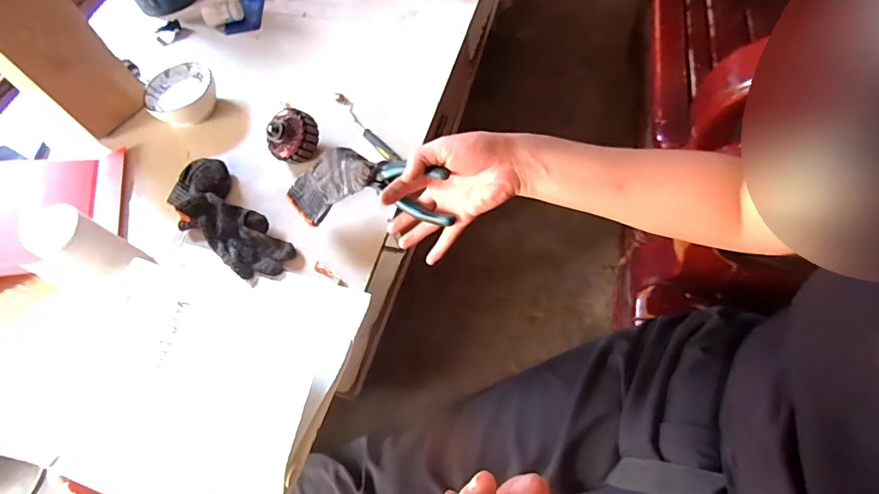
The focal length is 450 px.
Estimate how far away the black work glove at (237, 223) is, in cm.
63.3
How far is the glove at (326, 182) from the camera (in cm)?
55.7
